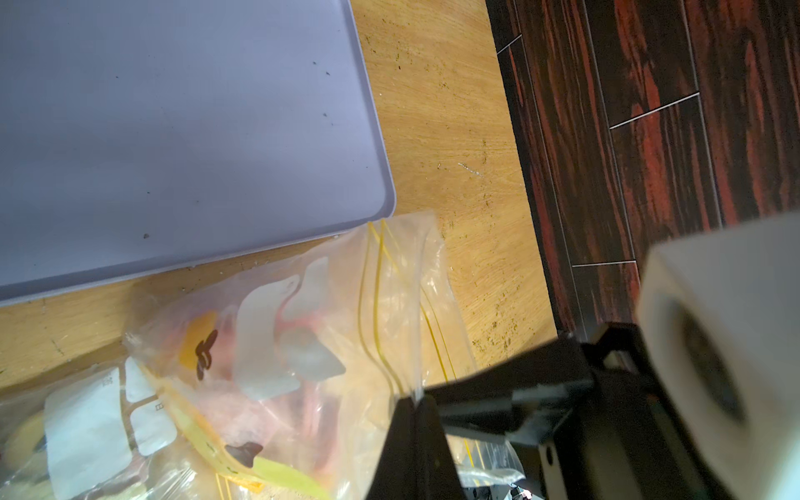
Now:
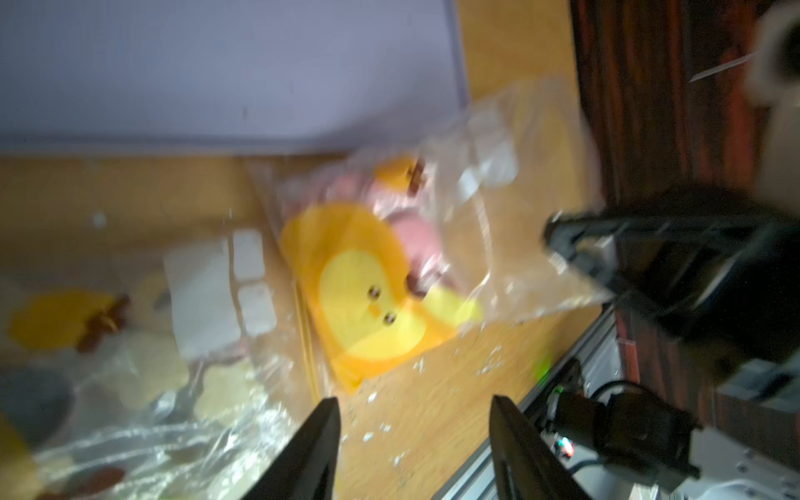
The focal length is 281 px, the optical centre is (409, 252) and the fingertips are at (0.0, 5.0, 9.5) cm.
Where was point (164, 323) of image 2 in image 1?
[42, 466]
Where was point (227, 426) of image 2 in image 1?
out of view
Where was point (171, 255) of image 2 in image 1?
[53, 395]
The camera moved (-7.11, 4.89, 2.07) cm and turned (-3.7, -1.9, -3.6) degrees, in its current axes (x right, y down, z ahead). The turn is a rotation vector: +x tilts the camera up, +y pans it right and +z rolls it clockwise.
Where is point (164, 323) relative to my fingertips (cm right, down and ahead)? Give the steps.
In image 1: (42, 466)
Lens distortion: small
Without the rotation = (42, 466) rotated by (3.7, 1.9, 3.6) degrees = (69, 410)
Shift in x = 69 − 164 = -95 px
Pixels from centre = 69 − 409 = -340 px
Depth = (focal length × move right − pixels from centre × move ahead) / shift = (281 × (-7.11) − (-340) × 2.07) / (-95) = (-1997.91 − (-703.8)) / (-95) = -1294.11 / (-95) = 13.6 cm
Right of the camera ≈ -11.9 cm
Down from the camera ≈ 3.2 cm
Offset = (right, down, depth) − fingertips = (-11.9, 3.2, 13.6) − (0.0, 5.0, 9.5) = (-11.9, -1.8, 4.1) cm
Would the fingertips close on that exact spot? no
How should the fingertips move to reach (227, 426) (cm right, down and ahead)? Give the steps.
In image 1: out of view, so can't triangulate
Depth by eye ≈ 14.8 cm
Right of the camera ≈ -9.7 cm
Down from the camera ≈ 8.6 cm
Offset = (right, down, depth) − fingertips = (-9.7, 8.6, 14.8) − (0.0, 5.0, 9.5) = (-9.7, 3.6, 5.3) cm
Would the fingertips close on that exact spot? no
